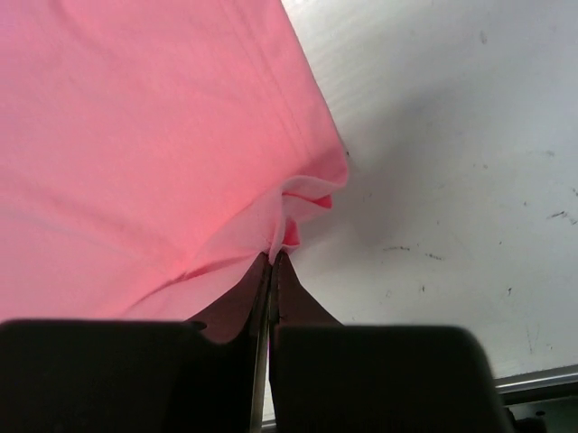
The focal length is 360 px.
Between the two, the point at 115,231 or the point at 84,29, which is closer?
the point at 84,29

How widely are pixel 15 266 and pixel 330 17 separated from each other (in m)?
0.268

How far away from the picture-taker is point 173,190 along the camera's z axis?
20.5 centimetres

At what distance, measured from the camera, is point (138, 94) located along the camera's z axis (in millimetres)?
176

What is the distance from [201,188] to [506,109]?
15.8cm

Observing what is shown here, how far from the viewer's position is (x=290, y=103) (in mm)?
170

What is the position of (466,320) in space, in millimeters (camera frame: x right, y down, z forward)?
(117, 65, 231)

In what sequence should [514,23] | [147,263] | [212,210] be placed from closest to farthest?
[514,23]
[212,210]
[147,263]

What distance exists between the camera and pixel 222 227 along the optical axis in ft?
0.701

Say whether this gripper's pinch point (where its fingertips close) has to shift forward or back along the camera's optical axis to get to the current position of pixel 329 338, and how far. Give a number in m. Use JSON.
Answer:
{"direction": "back", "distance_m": 0.116}

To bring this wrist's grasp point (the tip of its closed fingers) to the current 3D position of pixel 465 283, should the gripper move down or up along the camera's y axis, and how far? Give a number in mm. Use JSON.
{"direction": "down", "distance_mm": 21}

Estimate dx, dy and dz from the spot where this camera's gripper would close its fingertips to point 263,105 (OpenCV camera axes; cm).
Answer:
(-0.6, -7.4, 2.3)

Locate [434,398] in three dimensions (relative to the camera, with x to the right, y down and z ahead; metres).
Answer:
(0.012, 0.015, 0.030)

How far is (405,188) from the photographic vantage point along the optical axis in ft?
0.616

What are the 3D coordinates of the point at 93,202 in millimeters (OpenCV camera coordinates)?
(-120, -12, 215)

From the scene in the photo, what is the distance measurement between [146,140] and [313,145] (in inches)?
3.54

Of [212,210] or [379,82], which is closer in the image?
[379,82]

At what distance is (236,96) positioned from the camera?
0.563 feet

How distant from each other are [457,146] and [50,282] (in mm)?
286

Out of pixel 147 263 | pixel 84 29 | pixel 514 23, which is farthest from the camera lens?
pixel 147 263

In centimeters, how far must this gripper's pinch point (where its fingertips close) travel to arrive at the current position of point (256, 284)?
4.4

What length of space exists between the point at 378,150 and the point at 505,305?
134 millimetres

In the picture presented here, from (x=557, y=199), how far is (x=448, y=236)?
56 millimetres

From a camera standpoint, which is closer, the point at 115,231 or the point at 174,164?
the point at 174,164

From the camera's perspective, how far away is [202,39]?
0.524ft

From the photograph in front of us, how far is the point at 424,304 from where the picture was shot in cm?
22.9

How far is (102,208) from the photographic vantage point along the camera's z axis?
21.7 centimetres
